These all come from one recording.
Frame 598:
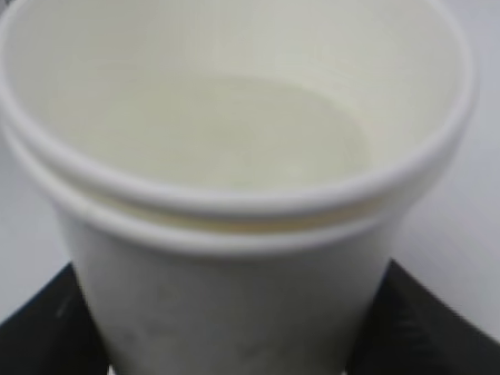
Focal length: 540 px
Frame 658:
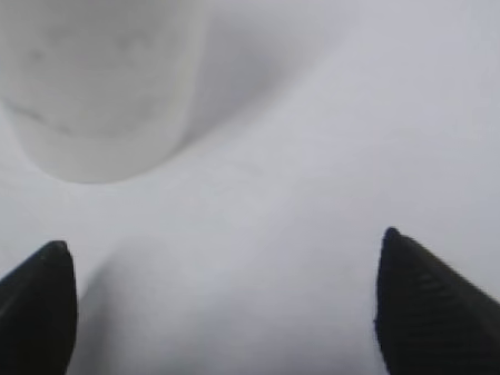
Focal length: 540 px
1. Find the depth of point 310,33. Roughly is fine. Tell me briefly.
Around 22 centimeters.
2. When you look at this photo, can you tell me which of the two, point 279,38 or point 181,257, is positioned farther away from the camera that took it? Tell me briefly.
Point 279,38, it's more distant.
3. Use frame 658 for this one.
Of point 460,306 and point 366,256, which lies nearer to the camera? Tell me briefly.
point 460,306
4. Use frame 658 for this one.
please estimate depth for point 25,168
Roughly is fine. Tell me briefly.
Estimated at 17 centimeters.
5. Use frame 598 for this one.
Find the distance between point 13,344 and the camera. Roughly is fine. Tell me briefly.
Looks like 8 centimeters.
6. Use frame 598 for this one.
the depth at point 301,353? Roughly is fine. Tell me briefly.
I'd say 9 centimeters.
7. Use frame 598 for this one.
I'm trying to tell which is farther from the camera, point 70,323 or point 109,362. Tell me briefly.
It would be point 109,362.
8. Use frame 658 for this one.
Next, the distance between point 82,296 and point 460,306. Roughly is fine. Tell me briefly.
That's roughly 9 centimeters.
